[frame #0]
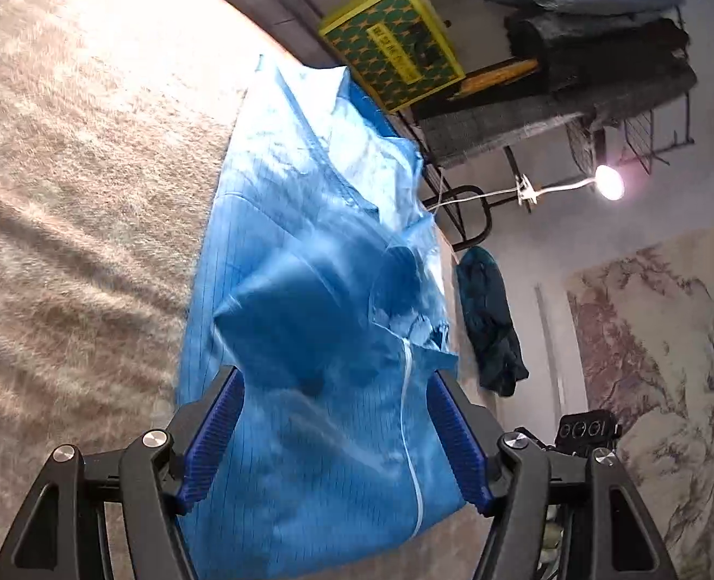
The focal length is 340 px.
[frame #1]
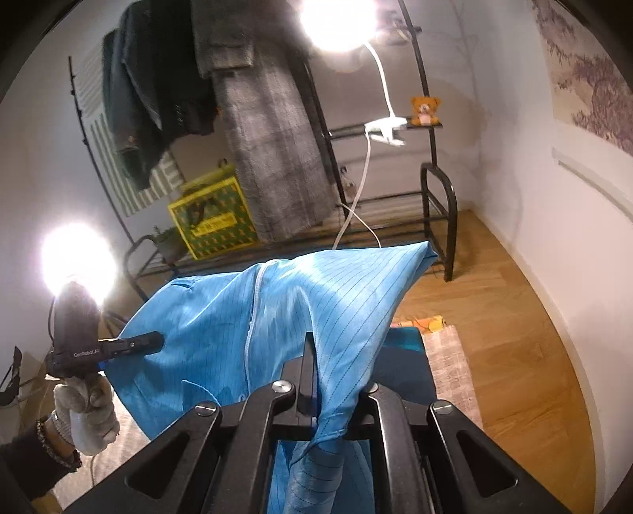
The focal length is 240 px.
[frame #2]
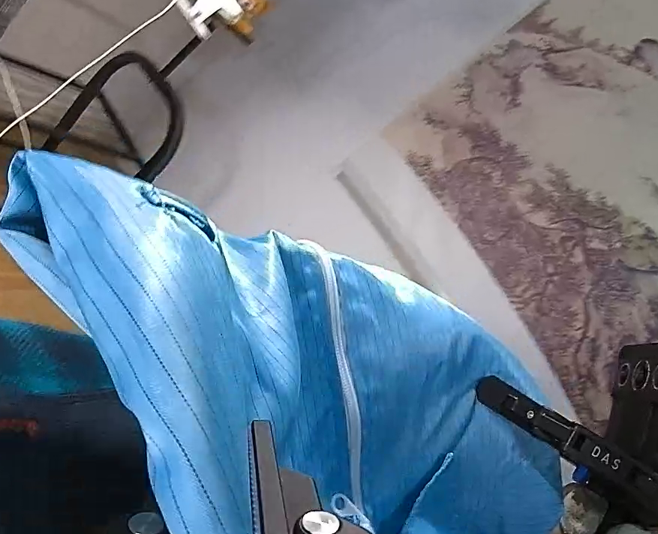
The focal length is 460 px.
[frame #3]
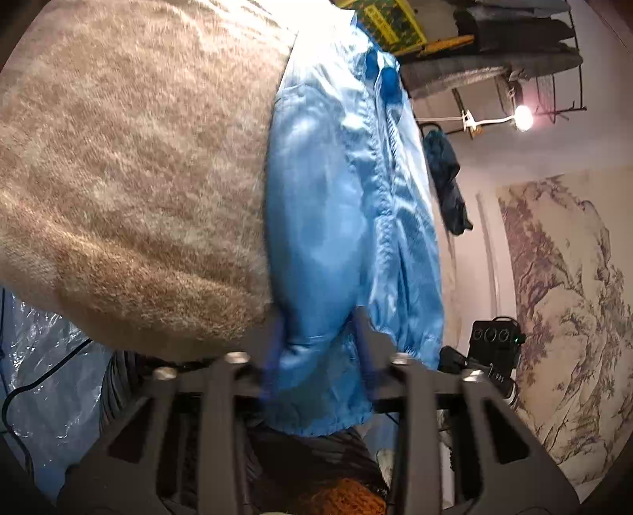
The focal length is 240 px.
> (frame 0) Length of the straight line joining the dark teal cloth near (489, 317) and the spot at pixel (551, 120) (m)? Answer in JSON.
{"value_m": 0.617}
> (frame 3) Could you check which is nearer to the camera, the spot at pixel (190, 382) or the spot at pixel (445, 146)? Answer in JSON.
{"value": "spot at pixel (190, 382)"}
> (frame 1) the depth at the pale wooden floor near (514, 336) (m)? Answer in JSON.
{"value_m": 0.586}
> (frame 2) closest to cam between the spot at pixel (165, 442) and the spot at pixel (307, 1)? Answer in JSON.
{"value": "spot at pixel (165, 442)"}
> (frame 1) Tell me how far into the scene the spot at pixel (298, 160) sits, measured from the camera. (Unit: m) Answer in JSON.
{"value_m": 0.623}
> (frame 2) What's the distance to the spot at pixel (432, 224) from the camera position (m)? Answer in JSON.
{"value_m": 0.976}
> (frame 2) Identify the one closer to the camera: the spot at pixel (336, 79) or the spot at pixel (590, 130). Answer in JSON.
{"value": "spot at pixel (590, 130)"}
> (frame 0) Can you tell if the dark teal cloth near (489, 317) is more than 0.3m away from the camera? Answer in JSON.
{"value": true}
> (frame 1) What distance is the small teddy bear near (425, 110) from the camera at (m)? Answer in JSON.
{"value_m": 0.560}
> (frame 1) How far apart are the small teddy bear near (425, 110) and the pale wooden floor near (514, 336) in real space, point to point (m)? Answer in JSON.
{"value_m": 0.772}
